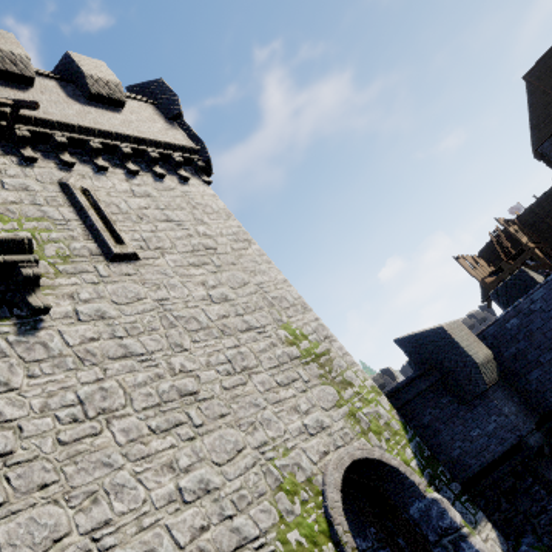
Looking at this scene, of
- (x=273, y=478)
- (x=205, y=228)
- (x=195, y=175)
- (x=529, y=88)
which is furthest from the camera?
(x=529, y=88)

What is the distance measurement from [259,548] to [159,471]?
188cm

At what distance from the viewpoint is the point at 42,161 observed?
10957mm

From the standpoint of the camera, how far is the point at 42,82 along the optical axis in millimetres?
12931

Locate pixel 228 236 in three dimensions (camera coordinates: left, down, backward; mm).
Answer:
(1408, -1068, -13835)

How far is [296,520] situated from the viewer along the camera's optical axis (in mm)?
7980

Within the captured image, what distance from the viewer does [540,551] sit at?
441 inches

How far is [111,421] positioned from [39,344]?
5.55 ft

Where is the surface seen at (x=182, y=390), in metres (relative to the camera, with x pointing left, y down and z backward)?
(1.69, 2.05, -8.47)

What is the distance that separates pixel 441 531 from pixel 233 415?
5.07m

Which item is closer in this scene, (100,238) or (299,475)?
(299,475)

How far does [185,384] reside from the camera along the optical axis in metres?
8.63

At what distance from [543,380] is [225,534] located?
34.0 ft

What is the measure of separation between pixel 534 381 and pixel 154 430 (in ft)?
35.6

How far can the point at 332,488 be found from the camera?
8.87m

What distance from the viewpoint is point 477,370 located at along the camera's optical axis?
41.7ft

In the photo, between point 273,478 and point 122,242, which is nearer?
point 273,478

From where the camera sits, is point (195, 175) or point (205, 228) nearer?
point (205, 228)

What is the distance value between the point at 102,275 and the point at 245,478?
469 cm

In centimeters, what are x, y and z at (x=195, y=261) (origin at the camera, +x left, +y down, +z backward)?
(203, -33, -1183)

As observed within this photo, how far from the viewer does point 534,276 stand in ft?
59.1

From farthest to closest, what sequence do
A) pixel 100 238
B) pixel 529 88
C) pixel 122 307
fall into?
pixel 529 88, pixel 100 238, pixel 122 307

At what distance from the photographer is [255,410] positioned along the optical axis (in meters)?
9.27
